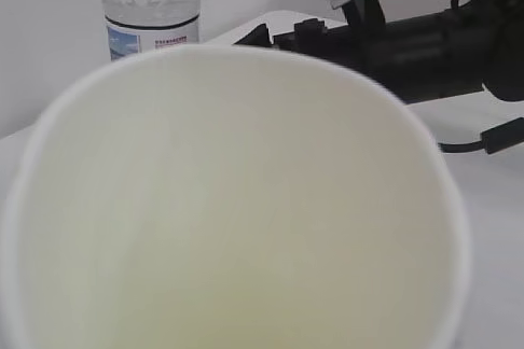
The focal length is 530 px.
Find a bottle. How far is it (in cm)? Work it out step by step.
Position in the image: (151, 18)
Opposite edges: (106, 26), (198, 26)
Size in the image = 198 − 106 = 92 px
Real size ≈ 6.4 cm
Depth = focal length × real size / size in the image = 530 × 6.4 / 92 = 36.9 cm
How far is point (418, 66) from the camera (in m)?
0.346
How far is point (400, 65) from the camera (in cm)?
34.7
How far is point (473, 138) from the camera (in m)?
0.494
